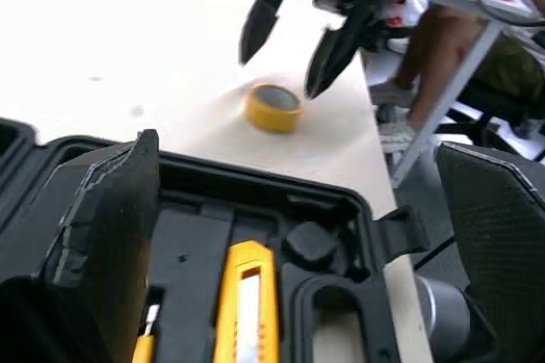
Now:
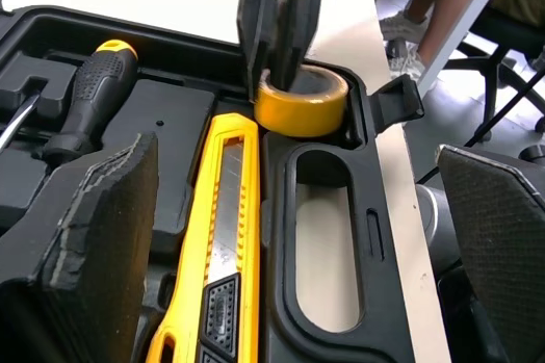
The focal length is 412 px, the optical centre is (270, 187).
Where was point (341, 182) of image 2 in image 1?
[352, 309]
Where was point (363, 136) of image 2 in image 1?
[371, 265]
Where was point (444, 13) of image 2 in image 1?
[431, 82]
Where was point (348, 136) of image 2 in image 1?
[357, 264]
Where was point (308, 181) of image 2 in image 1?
[320, 306]
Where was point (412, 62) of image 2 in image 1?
[402, 128]
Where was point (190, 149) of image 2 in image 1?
[212, 285]
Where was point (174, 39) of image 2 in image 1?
[194, 168]
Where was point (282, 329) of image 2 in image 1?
out of view
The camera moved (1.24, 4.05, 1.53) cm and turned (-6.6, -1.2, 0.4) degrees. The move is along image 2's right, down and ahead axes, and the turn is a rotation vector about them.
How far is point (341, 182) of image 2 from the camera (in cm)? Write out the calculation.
In image 1: (352, 309)
Lens distortion: small
Corrected for the turn = (352, 309) rotated by (6.6, 1.2, -0.4) degrees = (359, 259)
Parallax in y = 259 − 182 = 77 px
Pixels from centre = 259 − 187 = 72 px
Depth = (focal length × move down − pixels from centre × move ahead) ÷ parallax = (412 × 4.05 − 72 × 1.53) ÷ 77 = (1668.6 − 110.16) ÷ 77 = 1558.44 ÷ 77 = 20.2 cm
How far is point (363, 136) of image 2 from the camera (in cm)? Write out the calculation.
In image 1: (371, 265)
Lens distortion: small
Corrected for the turn = (371, 265) rotated by (6.6, 1.2, -0.4) degrees = (379, 216)
Parallax in y = 216 − 136 = 80 px
Pixels from centre = 216 − 187 = 29 px
Depth = (focal length × move down − pixels from centre × move ahead) ÷ parallax = (412 × 4.05 − 29 × 1.53) ÷ 80 = (1668.6 − 44.37) ÷ 80 = 1624.23 ÷ 80 = 20.3 cm
